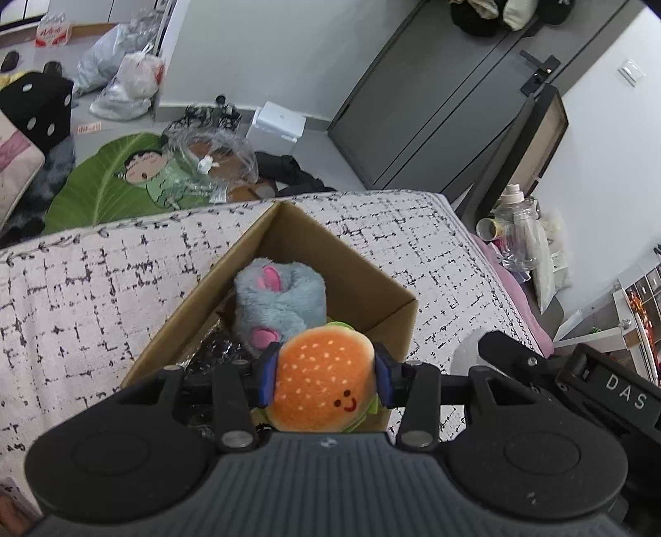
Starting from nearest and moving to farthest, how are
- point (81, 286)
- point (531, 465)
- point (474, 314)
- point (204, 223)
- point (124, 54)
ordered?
point (531, 465), point (81, 286), point (204, 223), point (474, 314), point (124, 54)

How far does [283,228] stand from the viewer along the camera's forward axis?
0.27 metres

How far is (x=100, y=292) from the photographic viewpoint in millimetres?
218

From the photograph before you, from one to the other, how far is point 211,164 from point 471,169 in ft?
3.14

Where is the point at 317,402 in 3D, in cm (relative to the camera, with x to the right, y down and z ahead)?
(-0.4, 4.8, 10.9)

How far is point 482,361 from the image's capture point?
5.15 inches

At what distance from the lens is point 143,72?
0.78m

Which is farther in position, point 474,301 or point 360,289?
point 474,301

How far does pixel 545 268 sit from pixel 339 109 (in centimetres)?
126.1

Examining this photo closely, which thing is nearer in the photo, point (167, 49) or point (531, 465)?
point (531, 465)

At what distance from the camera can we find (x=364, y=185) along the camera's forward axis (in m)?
1.44

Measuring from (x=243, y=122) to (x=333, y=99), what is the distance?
1.681 ft

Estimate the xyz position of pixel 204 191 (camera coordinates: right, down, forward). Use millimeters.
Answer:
(-392, -269, 900)

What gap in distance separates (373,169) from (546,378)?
1422 mm

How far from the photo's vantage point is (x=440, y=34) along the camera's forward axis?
951 mm

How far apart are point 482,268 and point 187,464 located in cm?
60.4

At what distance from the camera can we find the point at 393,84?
47.31 inches

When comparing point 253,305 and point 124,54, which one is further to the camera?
point 124,54

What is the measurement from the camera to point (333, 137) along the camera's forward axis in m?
1.54

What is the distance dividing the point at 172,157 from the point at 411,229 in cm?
78.7

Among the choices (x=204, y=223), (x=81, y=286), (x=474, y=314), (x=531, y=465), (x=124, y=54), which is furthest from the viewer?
(x=124, y=54)

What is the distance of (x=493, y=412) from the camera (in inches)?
2.54

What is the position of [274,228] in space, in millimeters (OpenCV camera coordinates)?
(-48, -43, 274)
